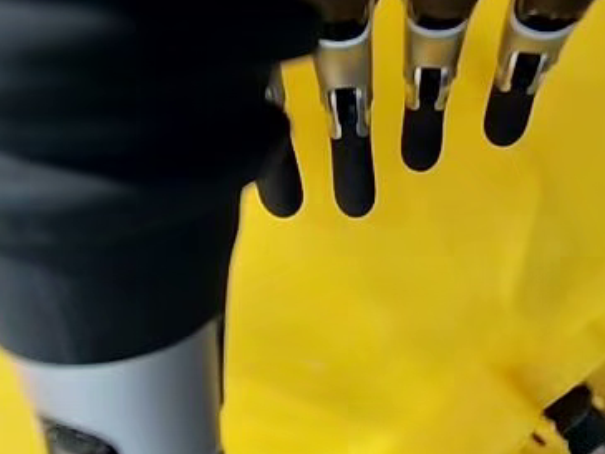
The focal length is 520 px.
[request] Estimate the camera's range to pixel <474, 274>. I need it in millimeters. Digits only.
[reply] 241
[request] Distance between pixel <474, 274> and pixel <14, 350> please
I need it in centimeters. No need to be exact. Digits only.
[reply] 21
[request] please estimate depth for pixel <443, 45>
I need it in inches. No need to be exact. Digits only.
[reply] 5
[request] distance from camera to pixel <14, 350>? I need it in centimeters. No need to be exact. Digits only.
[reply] 6
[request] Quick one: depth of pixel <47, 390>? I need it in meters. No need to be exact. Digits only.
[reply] 0.07
